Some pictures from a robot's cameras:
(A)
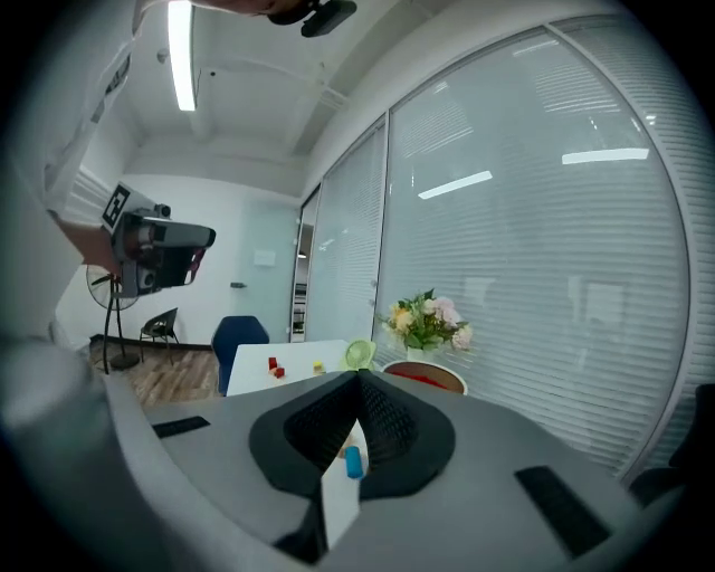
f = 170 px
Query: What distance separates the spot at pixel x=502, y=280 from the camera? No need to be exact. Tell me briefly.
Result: Roughly 0.4m.
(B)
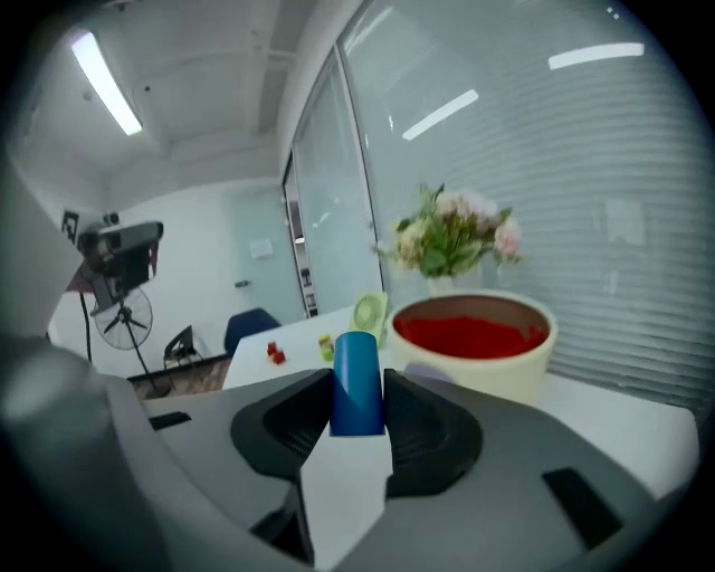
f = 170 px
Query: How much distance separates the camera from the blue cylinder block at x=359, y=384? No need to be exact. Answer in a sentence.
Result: Its depth is about 0.1m.
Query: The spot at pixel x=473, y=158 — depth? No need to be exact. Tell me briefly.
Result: 0.3m.
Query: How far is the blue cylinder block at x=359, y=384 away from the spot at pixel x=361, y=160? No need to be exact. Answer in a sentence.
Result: The distance is about 0.8m.
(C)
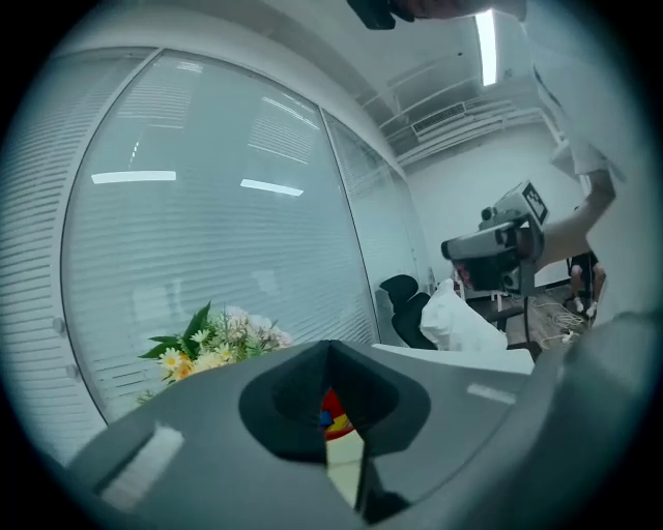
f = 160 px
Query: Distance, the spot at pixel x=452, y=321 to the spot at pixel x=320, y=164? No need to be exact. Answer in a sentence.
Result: My estimate is 1.0m.
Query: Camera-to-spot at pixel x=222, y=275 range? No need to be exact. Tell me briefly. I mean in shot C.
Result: 0.4m from the camera.
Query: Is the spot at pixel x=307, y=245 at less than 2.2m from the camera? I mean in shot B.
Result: yes
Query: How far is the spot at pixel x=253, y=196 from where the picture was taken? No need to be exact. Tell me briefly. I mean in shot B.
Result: Somewhere near 1.9m.
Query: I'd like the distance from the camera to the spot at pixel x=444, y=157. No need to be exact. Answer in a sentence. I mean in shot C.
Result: It's 1.8m away.
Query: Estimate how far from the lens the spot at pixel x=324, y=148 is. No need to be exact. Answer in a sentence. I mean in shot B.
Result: The camera is 0.8m from the spot at pixel x=324, y=148.
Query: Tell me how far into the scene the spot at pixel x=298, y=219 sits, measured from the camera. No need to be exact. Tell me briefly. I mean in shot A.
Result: 2.4m or so.
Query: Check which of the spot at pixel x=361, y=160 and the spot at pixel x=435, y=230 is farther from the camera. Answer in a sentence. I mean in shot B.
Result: The spot at pixel x=361, y=160, it's more distant.
